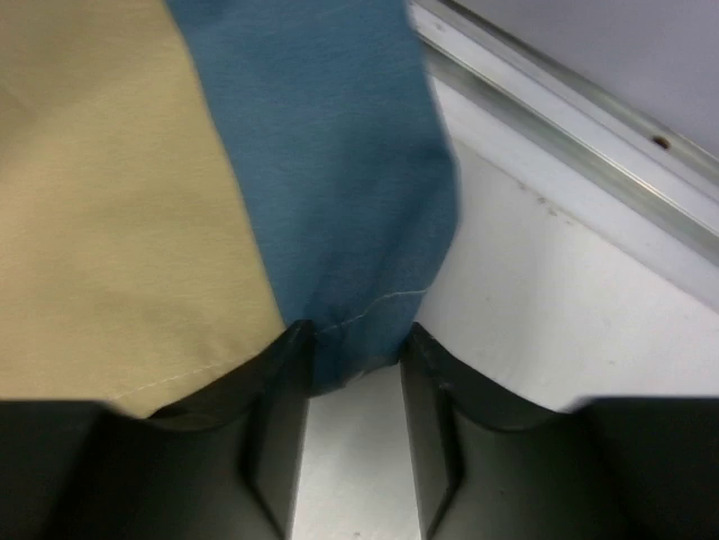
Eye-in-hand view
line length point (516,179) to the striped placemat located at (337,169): 6.1 centimeters
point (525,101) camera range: 15.7 centimeters
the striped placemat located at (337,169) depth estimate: 14.9 centimeters
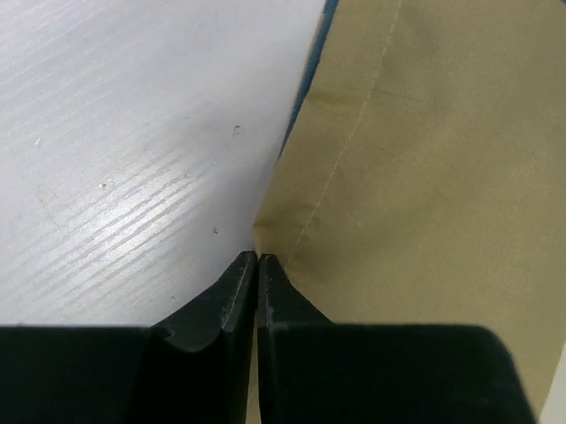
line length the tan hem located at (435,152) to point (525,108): 4.0 centimeters
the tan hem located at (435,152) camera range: 14.5 centimeters
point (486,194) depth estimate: 15.2 centimeters
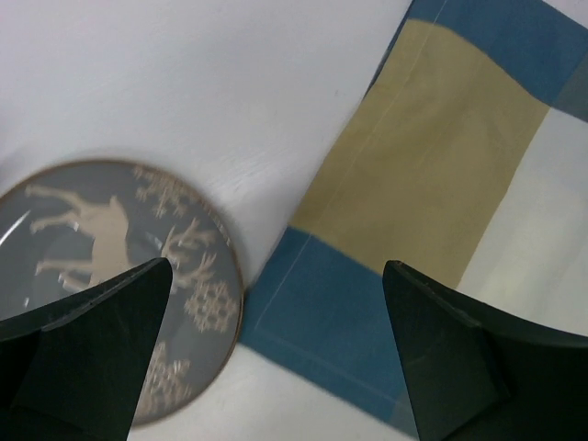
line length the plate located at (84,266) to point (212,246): 10.7 centimeters
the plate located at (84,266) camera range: 29.2 centimeters
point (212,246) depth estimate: 29.4 centimeters
